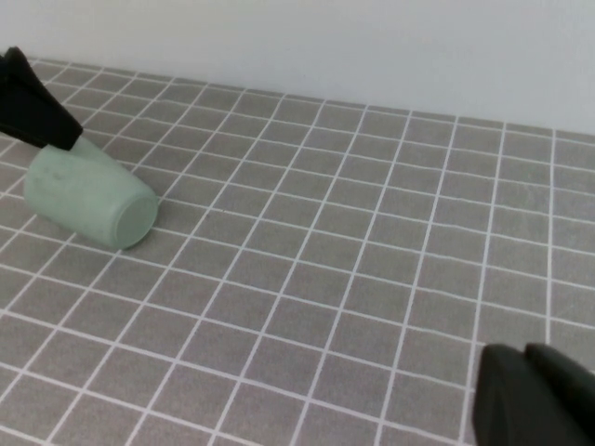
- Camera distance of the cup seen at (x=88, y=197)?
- 453 millimeters
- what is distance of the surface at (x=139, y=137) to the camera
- 613 millimeters
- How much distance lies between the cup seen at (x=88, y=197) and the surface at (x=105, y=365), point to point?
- 136 millimeters
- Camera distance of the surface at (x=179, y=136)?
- 615 millimeters
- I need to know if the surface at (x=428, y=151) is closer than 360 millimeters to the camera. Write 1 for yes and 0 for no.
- 0
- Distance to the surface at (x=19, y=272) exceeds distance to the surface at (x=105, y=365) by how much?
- 65 millimeters
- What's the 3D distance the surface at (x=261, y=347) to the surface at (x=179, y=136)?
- 295 millimeters
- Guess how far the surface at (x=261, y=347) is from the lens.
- 413 millimeters
